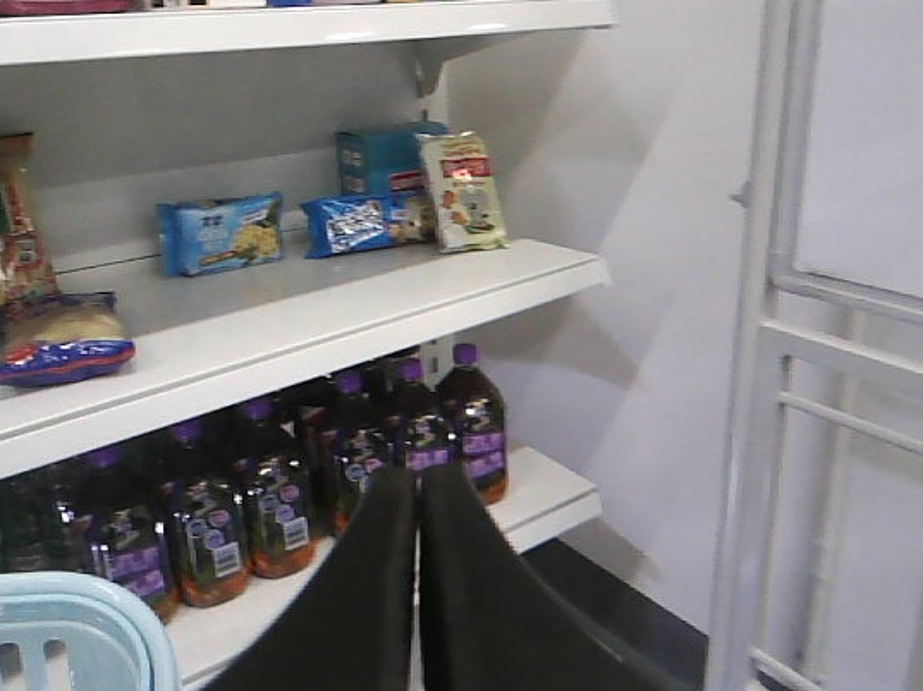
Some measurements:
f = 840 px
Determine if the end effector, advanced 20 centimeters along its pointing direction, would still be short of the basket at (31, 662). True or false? false
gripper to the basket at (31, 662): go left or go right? left
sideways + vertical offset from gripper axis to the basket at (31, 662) left by 14.7 centimeters, down by 17.0 centimeters
